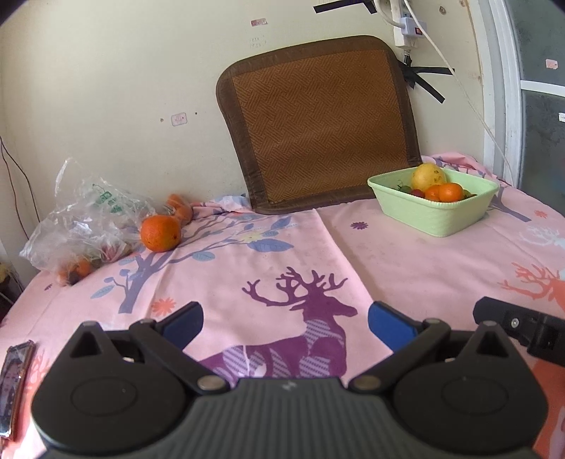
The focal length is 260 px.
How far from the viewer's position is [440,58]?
0.439m

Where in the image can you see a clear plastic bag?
(88, 226)

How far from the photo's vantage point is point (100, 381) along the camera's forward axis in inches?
1.83

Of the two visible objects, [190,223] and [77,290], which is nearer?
[77,290]

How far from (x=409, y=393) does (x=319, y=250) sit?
0.287m

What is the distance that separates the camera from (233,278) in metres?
0.310

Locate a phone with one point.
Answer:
(14, 385)

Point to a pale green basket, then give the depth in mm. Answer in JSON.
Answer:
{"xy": [434, 217], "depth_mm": 293}

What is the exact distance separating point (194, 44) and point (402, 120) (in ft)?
1.541

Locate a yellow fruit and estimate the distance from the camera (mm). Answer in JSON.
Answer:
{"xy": [428, 176], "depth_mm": 388}

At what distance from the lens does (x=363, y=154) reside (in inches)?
20.74

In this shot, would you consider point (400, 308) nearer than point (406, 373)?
No

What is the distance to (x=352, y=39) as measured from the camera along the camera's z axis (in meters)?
0.411

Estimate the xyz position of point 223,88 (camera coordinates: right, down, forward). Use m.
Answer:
(-0.129, -0.305, 0.445)

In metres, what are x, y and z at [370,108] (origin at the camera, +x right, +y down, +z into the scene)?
(0.171, -0.281, 0.480)

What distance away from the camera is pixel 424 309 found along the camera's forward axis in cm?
21.4

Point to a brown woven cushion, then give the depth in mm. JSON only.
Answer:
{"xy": [318, 124], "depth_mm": 495}

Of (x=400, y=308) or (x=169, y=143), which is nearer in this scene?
(x=400, y=308)

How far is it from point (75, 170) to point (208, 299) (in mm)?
392

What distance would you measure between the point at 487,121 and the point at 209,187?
0.744 m

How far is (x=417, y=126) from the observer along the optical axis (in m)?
0.521

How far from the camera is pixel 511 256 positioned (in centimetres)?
24.1

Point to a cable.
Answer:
(458, 82)
